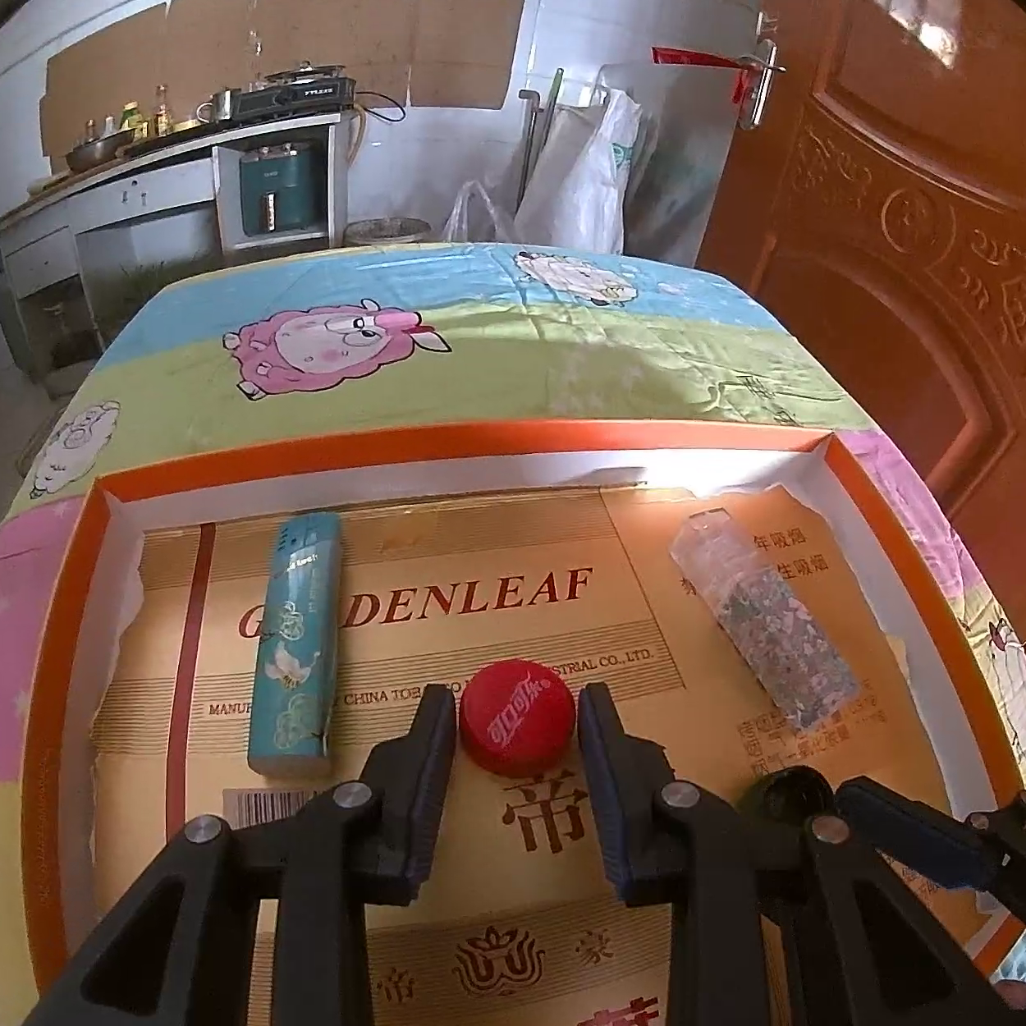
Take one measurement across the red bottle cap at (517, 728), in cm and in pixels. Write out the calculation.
Actual span ≈ 3.0 cm
Opposite edges: (517, 658), (517, 778)
Span in the image = 778 - 658 = 120 px
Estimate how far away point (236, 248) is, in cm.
106.7
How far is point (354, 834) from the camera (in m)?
0.071
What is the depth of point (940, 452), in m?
0.419
